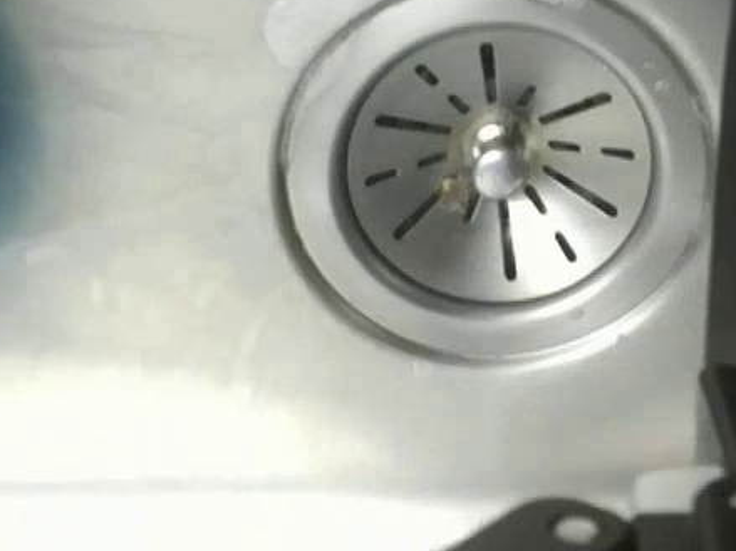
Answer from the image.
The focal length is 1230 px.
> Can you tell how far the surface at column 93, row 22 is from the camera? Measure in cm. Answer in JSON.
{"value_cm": 30.0}
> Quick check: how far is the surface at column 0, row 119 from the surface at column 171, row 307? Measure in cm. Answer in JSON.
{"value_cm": 6.5}
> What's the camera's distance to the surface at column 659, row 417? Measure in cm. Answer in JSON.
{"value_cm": 35.7}
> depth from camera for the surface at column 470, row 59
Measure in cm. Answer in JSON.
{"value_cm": 29.9}
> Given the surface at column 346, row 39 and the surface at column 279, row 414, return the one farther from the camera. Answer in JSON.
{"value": "surface at column 279, row 414"}
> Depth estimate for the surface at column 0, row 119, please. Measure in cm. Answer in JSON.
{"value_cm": 31.6}
